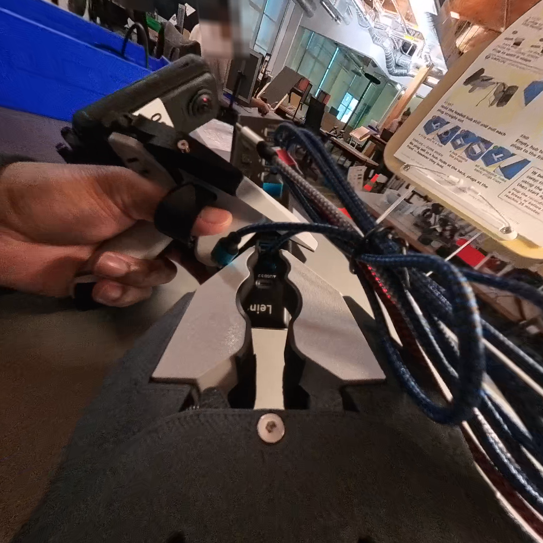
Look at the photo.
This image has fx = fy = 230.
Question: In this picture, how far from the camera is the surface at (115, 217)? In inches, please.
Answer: 5

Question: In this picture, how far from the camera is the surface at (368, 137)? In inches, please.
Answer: 182

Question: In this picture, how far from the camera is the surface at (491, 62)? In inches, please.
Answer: 15

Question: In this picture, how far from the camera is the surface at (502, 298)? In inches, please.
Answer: 52

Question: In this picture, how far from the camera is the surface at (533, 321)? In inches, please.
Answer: 45

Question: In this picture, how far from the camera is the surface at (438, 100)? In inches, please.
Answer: 16

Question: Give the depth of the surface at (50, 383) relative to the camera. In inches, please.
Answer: 5

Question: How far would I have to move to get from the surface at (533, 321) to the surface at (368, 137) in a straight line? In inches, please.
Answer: 182

